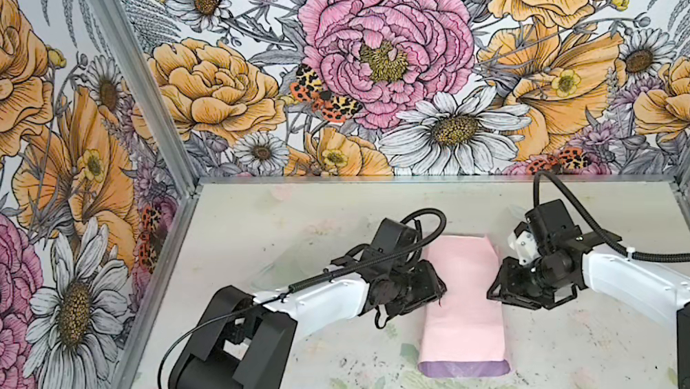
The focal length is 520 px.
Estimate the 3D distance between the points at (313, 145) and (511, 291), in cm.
61.6
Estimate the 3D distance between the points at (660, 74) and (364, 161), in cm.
67.3
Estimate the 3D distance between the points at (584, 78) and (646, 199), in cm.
34.8
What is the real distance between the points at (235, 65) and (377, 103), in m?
0.297
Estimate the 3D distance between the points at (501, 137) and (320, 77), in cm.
42.6
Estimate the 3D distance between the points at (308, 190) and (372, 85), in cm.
32.0
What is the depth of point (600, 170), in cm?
129.4
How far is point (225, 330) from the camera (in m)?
0.524
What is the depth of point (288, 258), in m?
1.102
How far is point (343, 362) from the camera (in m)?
0.948
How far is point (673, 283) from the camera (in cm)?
57.6
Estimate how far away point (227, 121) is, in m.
1.162
